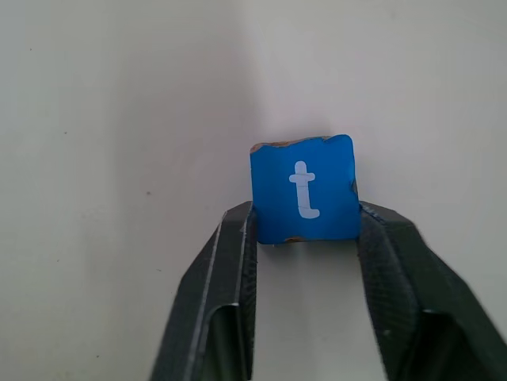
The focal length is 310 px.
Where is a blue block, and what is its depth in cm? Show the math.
Position in the image: (303, 178)
Opposite edges: (253, 196), (354, 186)
Span in the image = √((354 - 253)² + (196 - 186)²) = 101 px
True span ≈ 3.1 cm
Distance from the camera = focal length · true span / span in the image = 310 · 3.1 / 101 = 9.5 cm
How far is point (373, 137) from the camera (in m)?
0.097
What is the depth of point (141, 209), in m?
0.101
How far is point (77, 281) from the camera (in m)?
0.098
